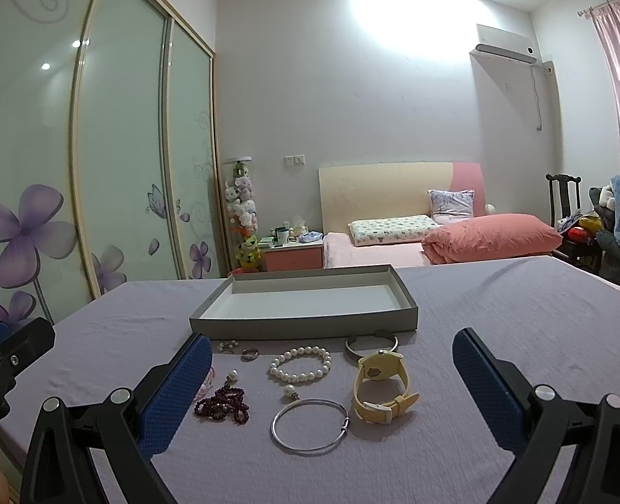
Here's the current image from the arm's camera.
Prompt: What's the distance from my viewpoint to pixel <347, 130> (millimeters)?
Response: I'd estimate 2314mm.

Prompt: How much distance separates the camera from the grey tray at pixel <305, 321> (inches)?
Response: Its depth is about 14.8in.

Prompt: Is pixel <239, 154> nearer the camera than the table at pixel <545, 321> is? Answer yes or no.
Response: No

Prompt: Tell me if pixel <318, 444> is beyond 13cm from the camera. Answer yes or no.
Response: Yes

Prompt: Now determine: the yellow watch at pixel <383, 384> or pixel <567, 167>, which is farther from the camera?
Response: Pixel <567, 167> is further.

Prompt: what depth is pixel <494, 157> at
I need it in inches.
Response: About 88.8in from the camera.

